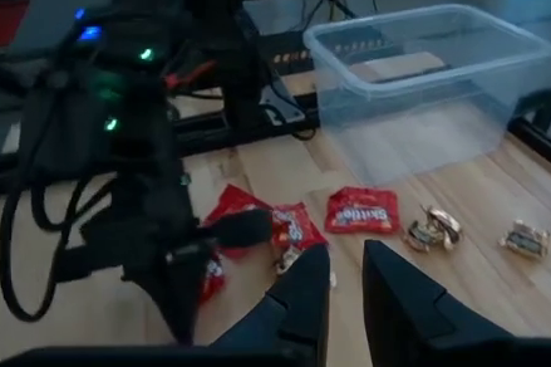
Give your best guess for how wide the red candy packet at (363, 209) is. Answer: roughly 8.0 cm
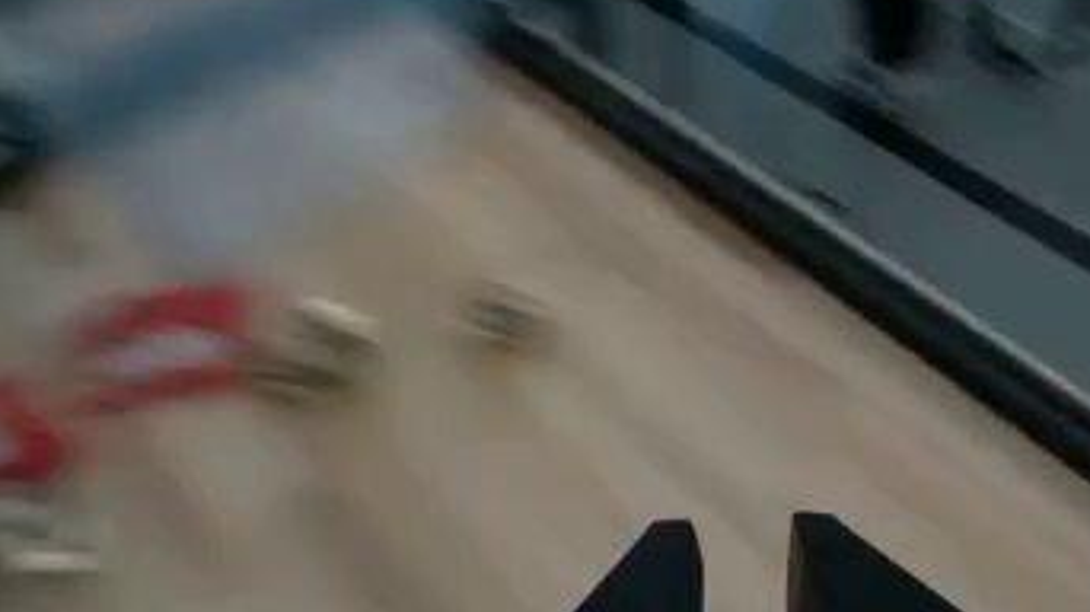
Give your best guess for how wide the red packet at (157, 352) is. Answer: roughly 8.4 cm
